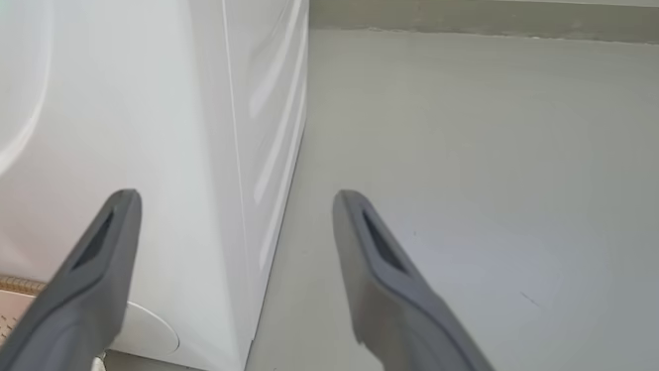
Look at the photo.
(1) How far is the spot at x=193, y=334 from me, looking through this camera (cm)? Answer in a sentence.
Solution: Measured from the camera, the spot at x=193, y=334 is 40.2 centimeters away.
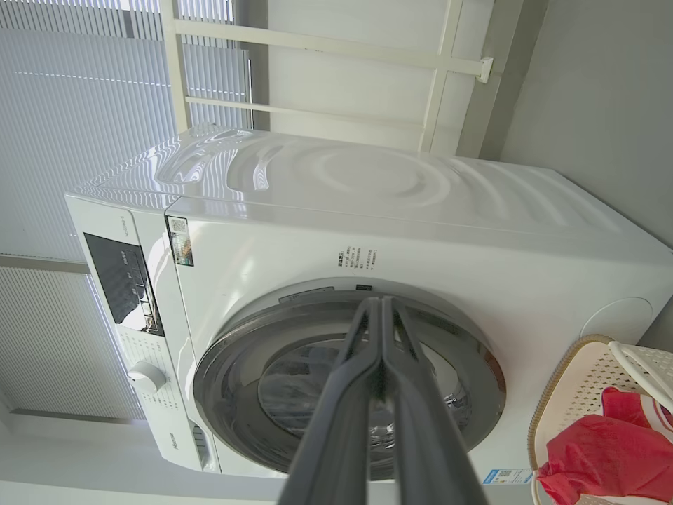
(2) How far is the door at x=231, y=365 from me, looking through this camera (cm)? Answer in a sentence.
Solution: Measured from the camera, the door at x=231, y=365 is 48.6 centimeters away.
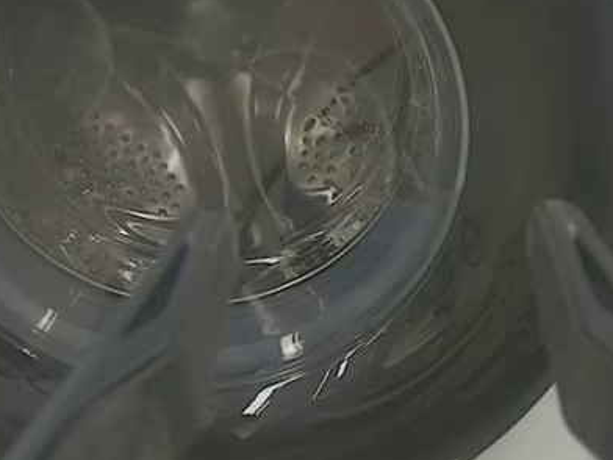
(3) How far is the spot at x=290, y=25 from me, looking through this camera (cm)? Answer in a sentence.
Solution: Measured from the camera, the spot at x=290, y=25 is 41.1 centimeters away.
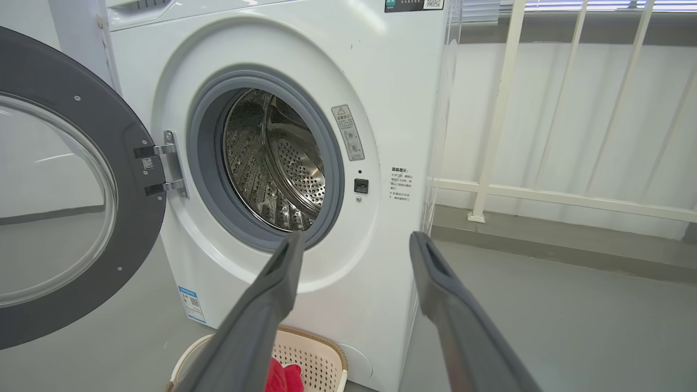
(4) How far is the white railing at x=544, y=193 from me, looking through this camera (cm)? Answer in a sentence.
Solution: Measured from the camera, the white railing at x=544, y=193 is 102.8 centimeters away.
